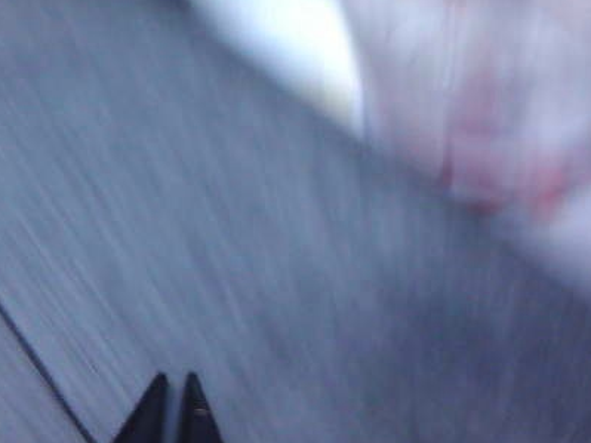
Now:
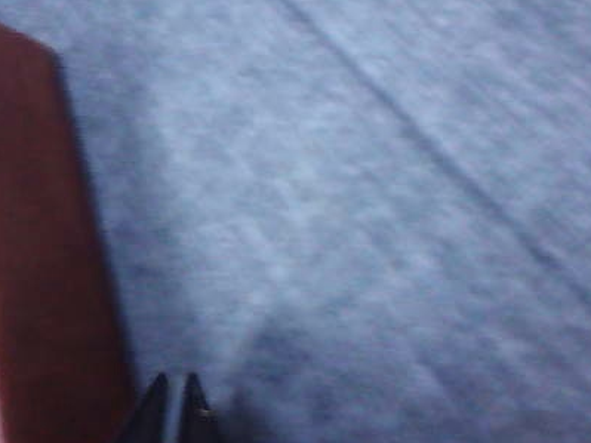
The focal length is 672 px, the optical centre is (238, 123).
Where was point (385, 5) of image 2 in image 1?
[44, 291]
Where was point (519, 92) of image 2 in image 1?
[106, 351]
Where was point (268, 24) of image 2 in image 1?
out of view
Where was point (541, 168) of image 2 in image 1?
[113, 399]
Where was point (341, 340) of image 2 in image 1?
out of view
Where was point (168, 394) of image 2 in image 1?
on the gripper
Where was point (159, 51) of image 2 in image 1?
out of view
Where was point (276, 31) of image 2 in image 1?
out of view
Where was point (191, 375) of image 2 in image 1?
on the gripper
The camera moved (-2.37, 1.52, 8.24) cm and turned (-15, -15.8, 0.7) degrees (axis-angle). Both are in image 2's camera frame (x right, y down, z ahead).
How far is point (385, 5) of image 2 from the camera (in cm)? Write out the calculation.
Match in image 1: (44, 291)
Lens distortion: small
With the camera's turn undone = (44, 291) rotated by (15, 15.8, -0.7) degrees = (239, 109)
Parallax in x = 239 - 385 = -146 px
Pixels from centre = 239 - 238 = 1 px
Depth = (focal length * move right - pixels from centre * move ahead) / parallax = (672 * (-2.37) - 1 * 8.24) / (-146) = (-1592.64 - 8.24) / (-146) = -1600.88 / (-146) = 11.0 cm
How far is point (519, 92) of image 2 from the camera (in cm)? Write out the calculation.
Match in image 1: (106, 351)
Lens distortion: small
With the camera's turn undone = (106, 351) rotated by (15, 15.8, -0.7) degrees = (298, 164)
Parallax in x = 298 - 519 = -221 px
Pixels from centre = 298 - 238 = 60 px
Depth = (focal length * move right - pixels from centre * move ahead) / parallax = (672 * (-2.37) - 60 * 8.24) / (-221) = (-1592.64 - 494.4) / (-221) = -2087.04 / (-221) = 9.4 cm
